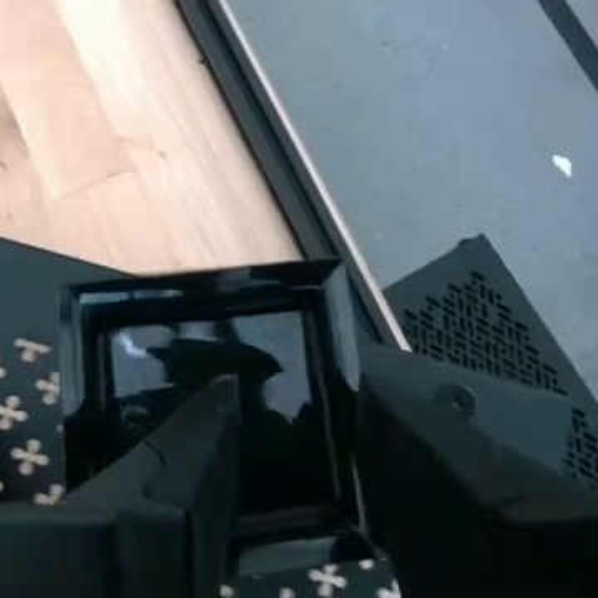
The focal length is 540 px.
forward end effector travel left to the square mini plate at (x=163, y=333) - 2.0 cm
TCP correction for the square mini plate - Left by 2.9 cm and up by 0.5 cm
